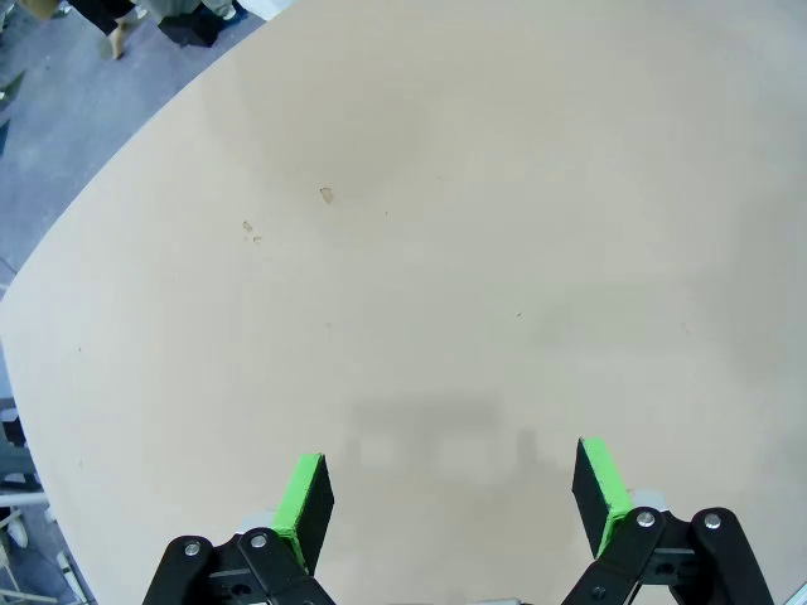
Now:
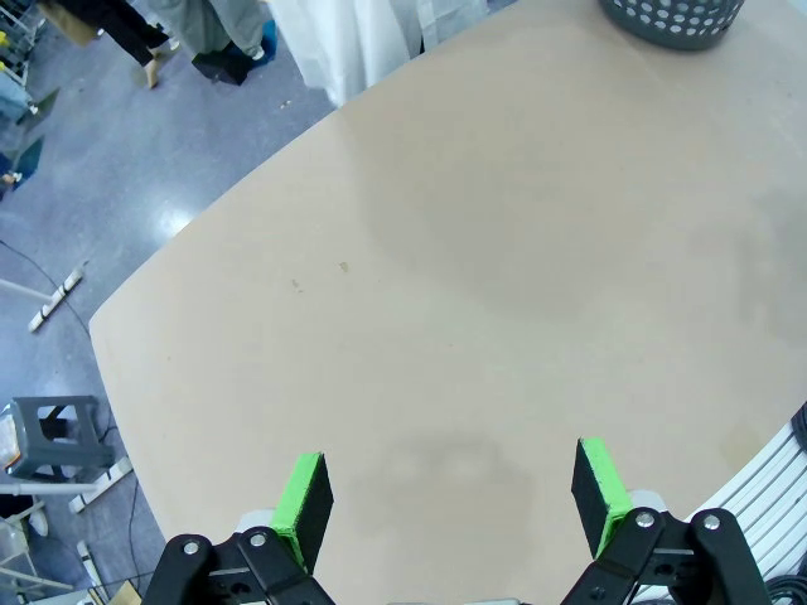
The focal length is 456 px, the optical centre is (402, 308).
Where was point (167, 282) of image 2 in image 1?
[79, 242]
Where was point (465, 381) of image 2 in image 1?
[548, 374]
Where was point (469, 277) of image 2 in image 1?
[542, 199]
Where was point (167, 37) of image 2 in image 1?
[133, 5]
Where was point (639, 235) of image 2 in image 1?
[771, 146]
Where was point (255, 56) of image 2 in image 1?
[226, 15]
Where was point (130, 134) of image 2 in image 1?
[95, 107]
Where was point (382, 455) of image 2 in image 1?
[407, 505]
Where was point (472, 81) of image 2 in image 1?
out of view
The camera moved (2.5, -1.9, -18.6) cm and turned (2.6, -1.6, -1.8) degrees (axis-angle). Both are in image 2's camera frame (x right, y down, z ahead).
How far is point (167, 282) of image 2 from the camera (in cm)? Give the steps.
Match in image 1: (79, 242)
Lens distortion: too large to triangulate
Estimated depth ≈ 52.5 cm
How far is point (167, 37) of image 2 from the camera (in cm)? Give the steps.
Match in image 1: (133, 5)
Lens distortion: too large to triangulate
Estimated depth ≈ 186.6 cm
